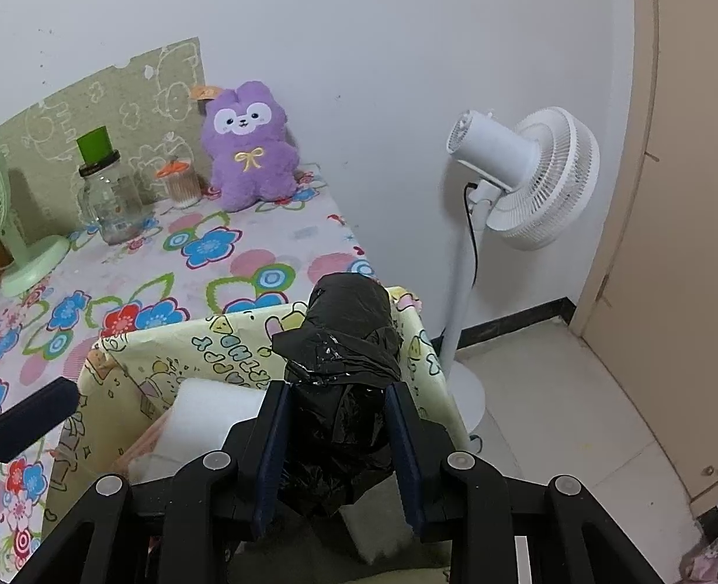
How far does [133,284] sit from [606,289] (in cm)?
126.6

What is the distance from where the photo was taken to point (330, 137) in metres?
0.630

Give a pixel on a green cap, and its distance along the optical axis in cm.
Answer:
(94, 145), 38.9 cm

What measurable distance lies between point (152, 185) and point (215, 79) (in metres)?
0.228

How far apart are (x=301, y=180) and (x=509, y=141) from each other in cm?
36.0

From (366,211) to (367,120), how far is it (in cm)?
19.6

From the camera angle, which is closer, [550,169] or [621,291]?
[550,169]

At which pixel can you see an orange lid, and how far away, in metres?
(173, 168), 0.482 metres

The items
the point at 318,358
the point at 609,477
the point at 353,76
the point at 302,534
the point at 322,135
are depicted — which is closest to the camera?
the point at 318,358

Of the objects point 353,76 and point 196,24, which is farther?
point 353,76

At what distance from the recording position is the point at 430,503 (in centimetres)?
6.7

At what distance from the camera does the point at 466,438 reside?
0.422 ft

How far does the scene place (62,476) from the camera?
0.367 ft

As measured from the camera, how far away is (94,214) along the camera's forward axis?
43.7 cm

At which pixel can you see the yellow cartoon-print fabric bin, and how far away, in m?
(153, 355), 0.184 m

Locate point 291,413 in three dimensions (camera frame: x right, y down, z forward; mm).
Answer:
(-21, 39, 110)

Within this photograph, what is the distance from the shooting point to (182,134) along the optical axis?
0.540 metres

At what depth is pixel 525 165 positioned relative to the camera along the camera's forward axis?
55.1 centimetres

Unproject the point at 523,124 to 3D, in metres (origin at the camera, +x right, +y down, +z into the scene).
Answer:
(0.321, -0.323, 0.592)

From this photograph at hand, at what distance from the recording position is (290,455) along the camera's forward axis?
0.111 meters
